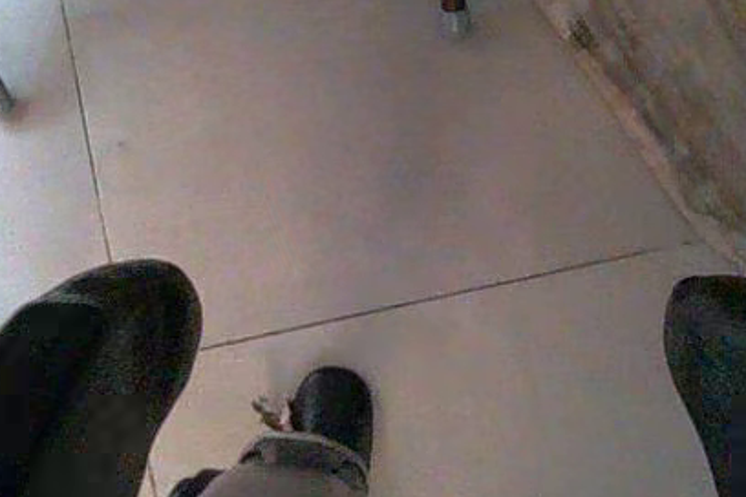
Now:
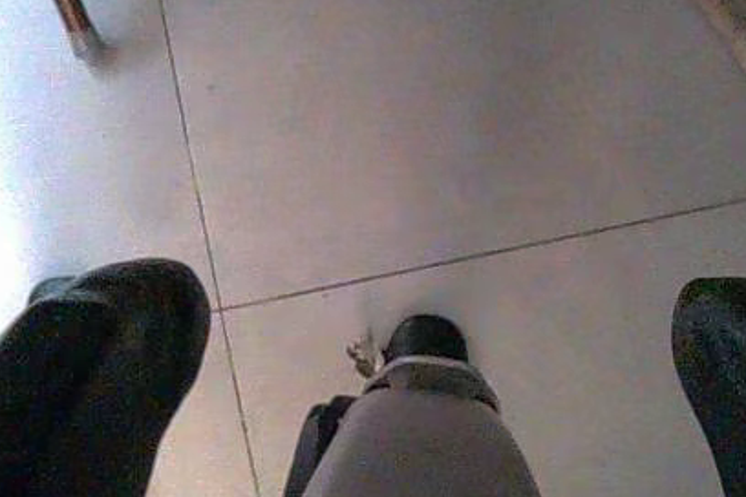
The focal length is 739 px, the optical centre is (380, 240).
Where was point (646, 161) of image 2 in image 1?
[540, 218]
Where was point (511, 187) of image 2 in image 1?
[413, 242]
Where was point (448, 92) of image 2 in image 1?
[354, 152]
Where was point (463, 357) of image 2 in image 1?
[367, 408]
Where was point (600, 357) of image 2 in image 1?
[499, 405]
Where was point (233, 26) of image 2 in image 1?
[144, 86]
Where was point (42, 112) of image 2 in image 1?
out of view
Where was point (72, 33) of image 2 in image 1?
out of view
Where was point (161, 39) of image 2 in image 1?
[73, 96]
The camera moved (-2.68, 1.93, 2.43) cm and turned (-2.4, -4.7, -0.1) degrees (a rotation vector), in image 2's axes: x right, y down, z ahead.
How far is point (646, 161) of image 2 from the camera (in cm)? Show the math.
Same point in image 1: (540, 218)
Lens distortion: small
Corrected for the turn = (540, 218) rotated by (2.4, 4.7, 0.1) degrees = (605, 186)
Shift in x = 605 − 646 = -41 px
Pixels from centre = 605 − 380 = 225 px
Depth = (focal length × move right − pixels from centre × move ahead) ÷ shift = (739 × (-2.68) − 225 × 2.43) ÷ (-41) = (-1980.52 − 546.75) ÷ (-41) = -2527.27 ÷ (-41) = 61.6 cm
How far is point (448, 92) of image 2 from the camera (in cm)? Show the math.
Same point in image 1: (354, 152)
Lens distortion: small
Corrected for the turn = (354, 152) rotated by (2.4, 4.7, 0.1) degrees = (415, 120)
Shift in x = 415 − 448 = -33 px
Pixels from centre = 415 − 380 = 35 px
Depth = (focal length × move right − pixels from centre × move ahead) ÷ shift = (739 × (-2.68) − 35 × 2.43) ÷ (-33) = (-1980.52 − 85.05) ÷ (-33) = -2065.57 ÷ (-33) = 62.6 cm
